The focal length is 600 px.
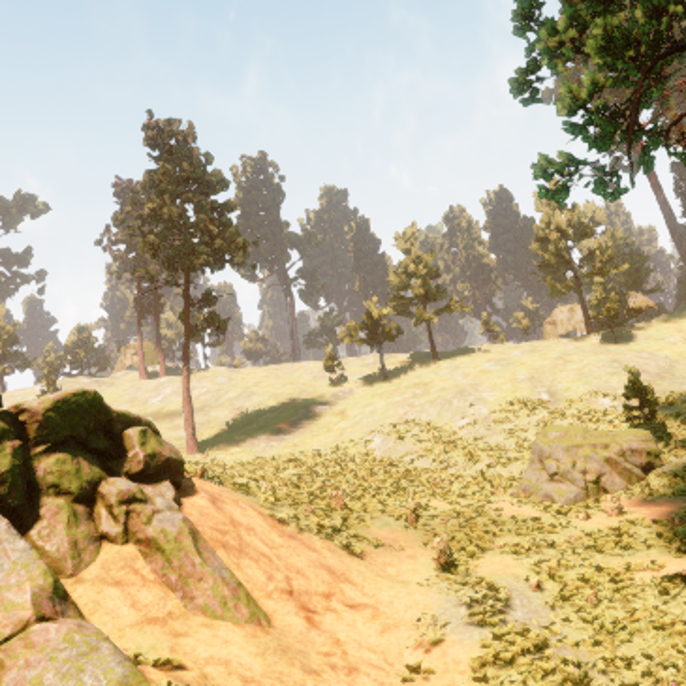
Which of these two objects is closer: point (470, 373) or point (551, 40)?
point (551, 40)

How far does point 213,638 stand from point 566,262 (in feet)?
173

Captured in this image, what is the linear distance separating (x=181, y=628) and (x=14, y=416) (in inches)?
220

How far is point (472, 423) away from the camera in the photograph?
35.6m

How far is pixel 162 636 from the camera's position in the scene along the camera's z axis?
12416 millimetres

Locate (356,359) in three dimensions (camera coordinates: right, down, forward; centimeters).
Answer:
(189, 148, 6673)

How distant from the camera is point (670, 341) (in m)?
46.5

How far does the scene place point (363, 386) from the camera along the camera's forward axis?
52405mm

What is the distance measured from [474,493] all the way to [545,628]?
12.4 metres

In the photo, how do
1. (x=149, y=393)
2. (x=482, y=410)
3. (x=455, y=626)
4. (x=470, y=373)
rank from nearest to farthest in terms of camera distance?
(x=455, y=626) → (x=482, y=410) → (x=470, y=373) → (x=149, y=393)

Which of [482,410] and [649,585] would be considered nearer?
[649,585]

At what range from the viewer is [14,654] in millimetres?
10551

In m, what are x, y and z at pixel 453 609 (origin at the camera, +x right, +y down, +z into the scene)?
(2.71, 6.11, 14.68)

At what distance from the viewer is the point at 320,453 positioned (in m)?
37.8

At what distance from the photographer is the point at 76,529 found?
13.7 metres

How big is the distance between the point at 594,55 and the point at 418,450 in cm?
2499

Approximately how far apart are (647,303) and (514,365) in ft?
70.0

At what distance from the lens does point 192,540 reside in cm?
1411

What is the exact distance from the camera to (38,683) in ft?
33.3

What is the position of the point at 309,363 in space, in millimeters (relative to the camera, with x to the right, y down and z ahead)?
(-3237, 1877, 68962)

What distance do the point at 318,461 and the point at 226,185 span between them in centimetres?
2234

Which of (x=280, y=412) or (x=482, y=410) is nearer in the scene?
(x=482, y=410)

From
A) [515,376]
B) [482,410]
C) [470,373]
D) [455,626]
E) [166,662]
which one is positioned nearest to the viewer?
[166,662]
